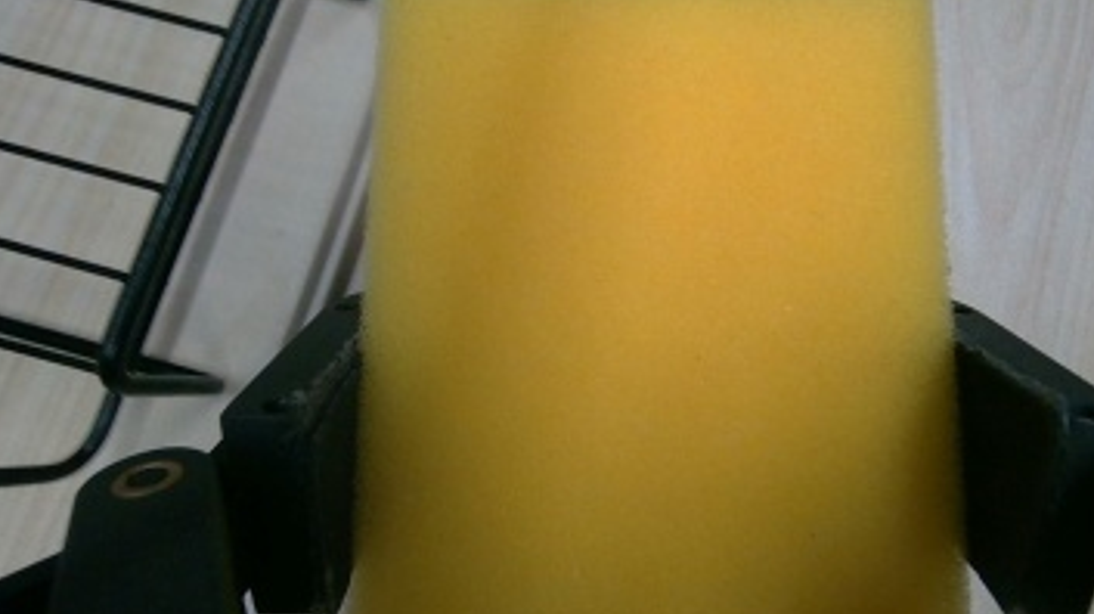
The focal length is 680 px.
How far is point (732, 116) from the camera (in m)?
0.076
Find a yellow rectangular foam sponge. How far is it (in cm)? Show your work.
Location: (658, 482)
Edges: (367, 311), (946, 311)
Size in pixels = 946 - 367 = 579 px
Actual size ≈ 6.8 cm
Distance = focal length * actual size / size in pixels = 680 * 6.8 / 579 = 8.0 cm
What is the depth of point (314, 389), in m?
0.070
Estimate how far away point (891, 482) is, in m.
0.075
